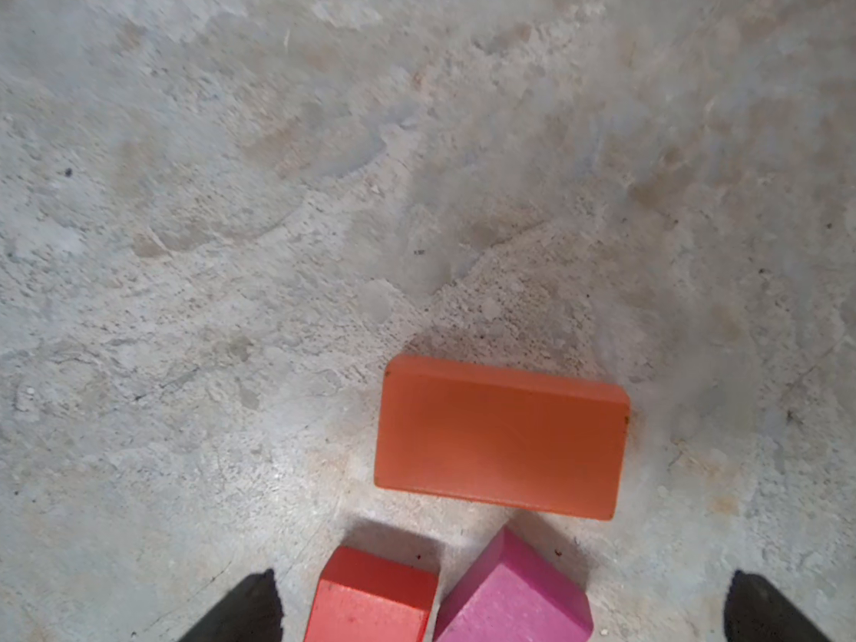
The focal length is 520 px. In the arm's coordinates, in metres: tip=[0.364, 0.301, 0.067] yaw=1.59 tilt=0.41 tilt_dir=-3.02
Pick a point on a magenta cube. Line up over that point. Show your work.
Magenta cube: pixel (513, 627)
Going straight down, the gripper lands at: (499, 521)
Gap right in the image ≈ 0.003 m
Gap up in the image ≈ -0.026 m
Image right, in the arm's axes = (cos(yaw), sin(yaw)) = (cos(1.59), sin(1.59)) = (-0.019, 1.000)
Image up, in the arm's axes = (-sin(yaw), cos(yaw)) = (-1.000, -0.019)
Move = gap right × image right + gap up × image up = 0.003 × (-0.019, 1.000) + (-0.026) × (-1.000, -0.019) = (0.026, 0.003) m
New position = tip + move = (0.364, 0.301) + (0.026, 0.003) = (0.390, 0.304) m
Distance to move = √(0.026² + 0.003²) = 0.026 m
Lined up before moving (within 0.02 m)? 0.026 ≥ 0.02, so no
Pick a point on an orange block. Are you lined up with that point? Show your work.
Orange block: pixel (497, 435)
Going straight down, the gripper lands at: (499, 521)
Gap right in the image ≈ -0.001 m
Gap up in the image ≈ 0.020 m
Image right, in the arm's axes = (cos(yaw), sin(yaw)) = (cos(1.59), sin(1.59)) = (-0.019, 1.000)
Image up, in the arm's axes = (-sin(yaw), cos(yaw)) = (-1.000, -0.019)
Move = gap right × image right + gap up × image up = -0.001 × (-0.019, 1.000) + 0.020 × (-1.000, -0.019) = (-0.020, -0.001) m
New position = tip + move = (0.364, 0.301) + (-0.020, -0.001) = (0.344, 0.300) m
Distance to move = √((-0.020)² + (-0.001)²) = 0.02002 m
Lined up (within 0.02 m)? 0.02002 ≥ 0.02, so no
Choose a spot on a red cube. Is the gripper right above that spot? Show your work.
Red cube: pixel (375, 595)
Going straight down, the gripper lands at: (499, 521)
Gap right in the image ≈ -0.031 m
Gap up in the image ≈ -0.019 m
Image right, in the arm's axes = (cos(yaw), sin(yaw)) = (cos(1.59), sin(1.59)) = (-0.019, 1.000)
Image up, in the arm's axes = (-sin(yaw), cos(yaw)) = (-1.000, -0.019)
Move = gap right × image right + gap up × image up = -0.031 × (-0.019, 1.000) + (-0.019) × (-1.000, -0.019) = (0.020, -0.031) m
New position = tip + move = (0.364, 0.301) + (0.020, -0.031) = (0.384, 0.270) m
Distance to move = √(0.020² + (-0.031)²) = 0.037 m
Lined up (within 0.02 m)? 0.037 ≥ 0.02, so no
